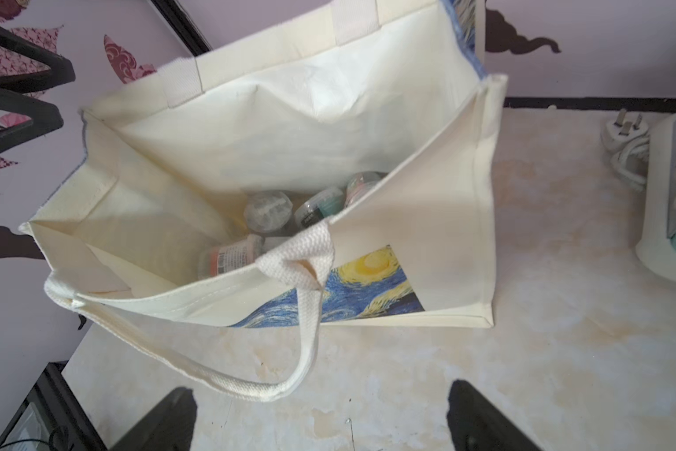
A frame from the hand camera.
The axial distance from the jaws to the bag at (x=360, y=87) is 21.4 centimeters.
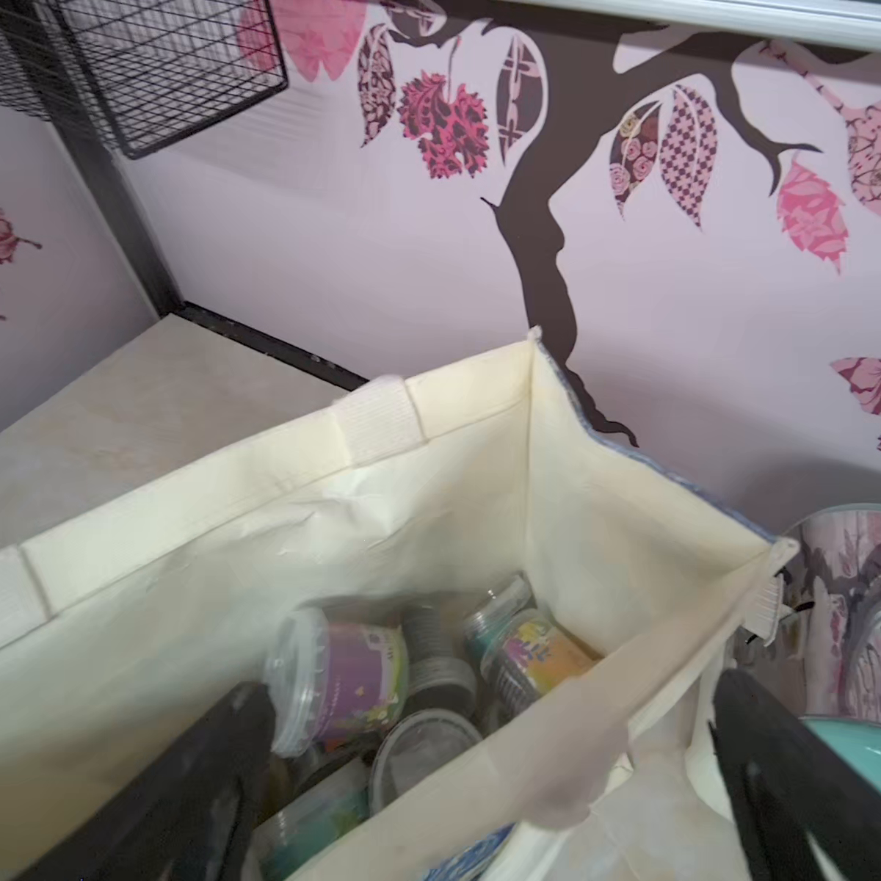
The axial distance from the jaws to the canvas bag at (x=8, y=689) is 6.9 centimeters.
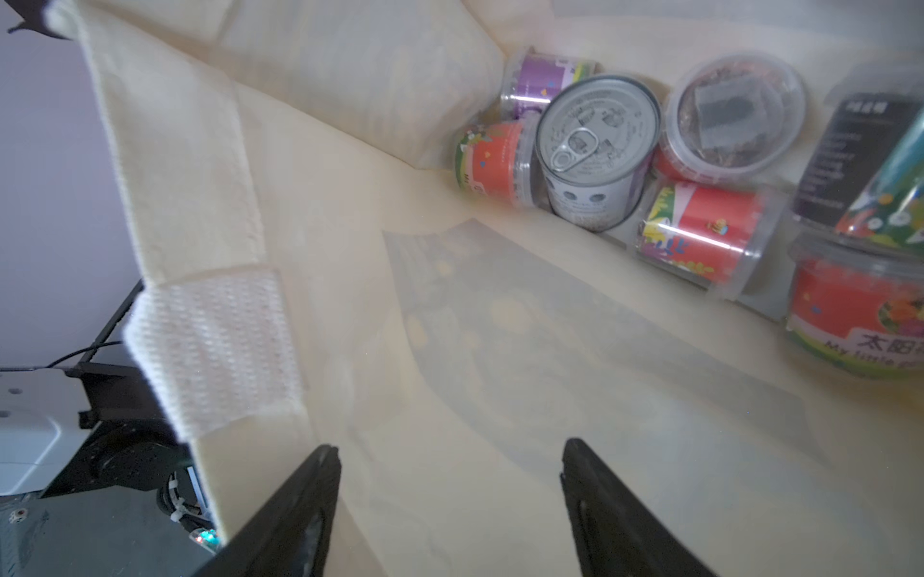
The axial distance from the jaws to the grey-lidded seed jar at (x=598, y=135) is 17.2 centimeters.
